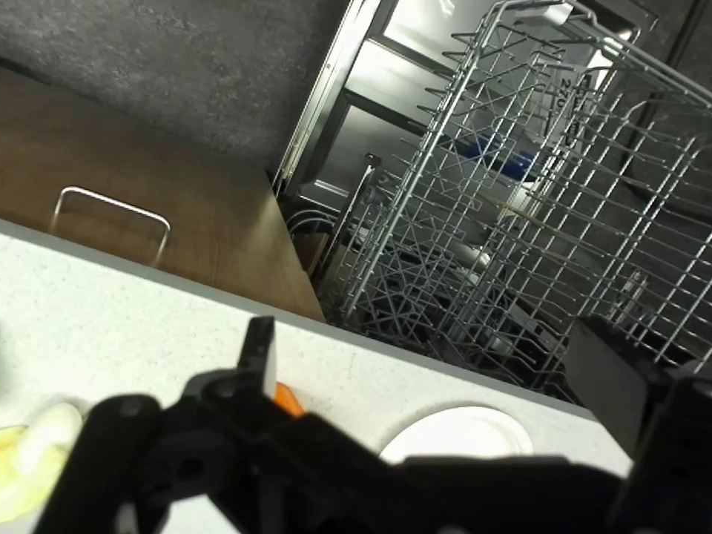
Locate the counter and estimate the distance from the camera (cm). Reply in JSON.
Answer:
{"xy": [96, 326], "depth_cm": 43.8}

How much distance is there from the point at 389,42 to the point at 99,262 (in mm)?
824

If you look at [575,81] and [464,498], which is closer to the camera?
[464,498]

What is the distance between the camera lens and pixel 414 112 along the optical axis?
114.2cm

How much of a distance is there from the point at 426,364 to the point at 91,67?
41.08 inches

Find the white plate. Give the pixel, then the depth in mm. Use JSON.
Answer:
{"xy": [460, 432], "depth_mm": 569}

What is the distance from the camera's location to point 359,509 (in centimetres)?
7.7

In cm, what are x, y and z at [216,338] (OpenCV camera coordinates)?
(-12.2, 6.3, 46.8)

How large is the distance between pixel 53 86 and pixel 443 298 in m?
0.96

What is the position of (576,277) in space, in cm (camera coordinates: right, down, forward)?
(36.6, 1.8, 94.1)

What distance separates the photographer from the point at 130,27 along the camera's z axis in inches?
45.13

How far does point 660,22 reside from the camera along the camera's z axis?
139.5 cm

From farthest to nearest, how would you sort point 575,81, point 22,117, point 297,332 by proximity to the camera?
point 575,81, point 22,117, point 297,332

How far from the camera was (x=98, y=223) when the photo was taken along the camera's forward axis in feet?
1.73

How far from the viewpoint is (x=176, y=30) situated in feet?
3.83

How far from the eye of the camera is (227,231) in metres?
0.69

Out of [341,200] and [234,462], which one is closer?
[234,462]

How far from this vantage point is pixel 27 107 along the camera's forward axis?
2.689 feet

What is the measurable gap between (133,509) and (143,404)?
0.085 feet
